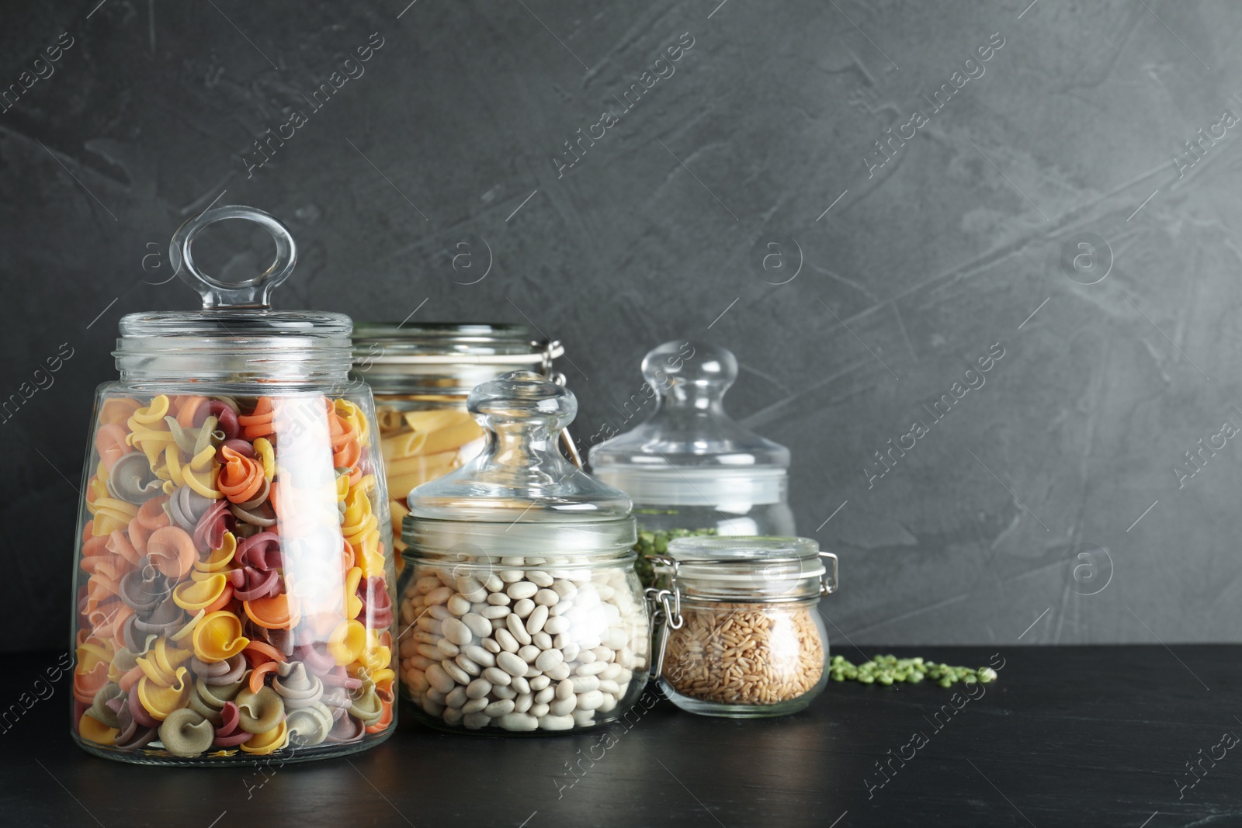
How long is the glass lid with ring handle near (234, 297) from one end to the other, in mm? 99 millimeters
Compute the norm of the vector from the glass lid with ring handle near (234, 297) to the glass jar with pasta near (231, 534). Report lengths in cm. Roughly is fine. 11 centimeters
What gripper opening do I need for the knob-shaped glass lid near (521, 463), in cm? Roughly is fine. 10 centimeters
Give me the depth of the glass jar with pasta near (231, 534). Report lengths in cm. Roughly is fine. 78 centimeters
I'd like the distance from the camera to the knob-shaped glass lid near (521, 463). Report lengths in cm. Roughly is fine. 87 centimeters
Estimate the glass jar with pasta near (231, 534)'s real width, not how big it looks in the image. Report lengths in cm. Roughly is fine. 14 centimeters
